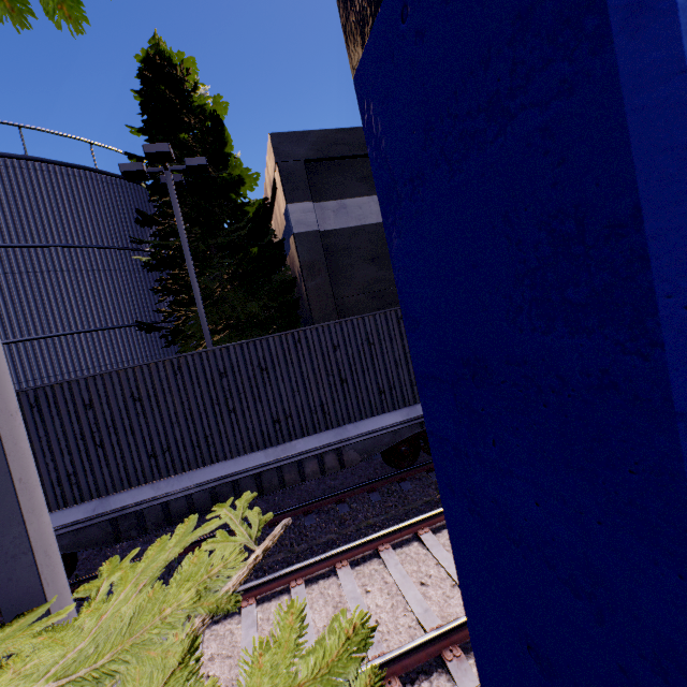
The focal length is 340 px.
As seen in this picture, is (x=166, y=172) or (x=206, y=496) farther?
(x=166, y=172)

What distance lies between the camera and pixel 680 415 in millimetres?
536

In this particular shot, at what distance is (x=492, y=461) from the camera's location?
40.6 inches

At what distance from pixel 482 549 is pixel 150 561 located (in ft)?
4.42

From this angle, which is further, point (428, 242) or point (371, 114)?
point (371, 114)

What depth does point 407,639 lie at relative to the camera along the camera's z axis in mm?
4297

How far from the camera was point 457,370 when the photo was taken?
1.10m

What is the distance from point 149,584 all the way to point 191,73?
17492 millimetres

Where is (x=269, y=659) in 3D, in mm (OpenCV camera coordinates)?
(-207, 892, 969)

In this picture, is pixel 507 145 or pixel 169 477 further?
pixel 169 477

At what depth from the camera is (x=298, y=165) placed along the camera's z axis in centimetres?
1212

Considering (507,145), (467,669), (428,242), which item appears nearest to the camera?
(507,145)

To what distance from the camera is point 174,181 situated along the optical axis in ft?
36.6

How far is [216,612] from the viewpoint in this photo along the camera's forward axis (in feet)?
3.67

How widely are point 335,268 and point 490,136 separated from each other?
39.8 ft

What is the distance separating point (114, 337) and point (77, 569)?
8.13m

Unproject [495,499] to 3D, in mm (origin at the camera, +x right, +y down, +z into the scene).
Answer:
(469, 482, 1060)

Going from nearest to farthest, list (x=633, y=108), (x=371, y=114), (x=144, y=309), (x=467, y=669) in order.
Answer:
(x=633, y=108) → (x=371, y=114) → (x=467, y=669) → (x=144, y=309)

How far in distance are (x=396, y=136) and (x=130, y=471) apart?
791 cm

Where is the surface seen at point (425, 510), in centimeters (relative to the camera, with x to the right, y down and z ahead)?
(169, 343, 705)

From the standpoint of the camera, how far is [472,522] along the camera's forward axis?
1.22m

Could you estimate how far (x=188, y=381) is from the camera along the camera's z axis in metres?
7.10

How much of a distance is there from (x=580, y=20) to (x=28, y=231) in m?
16.0
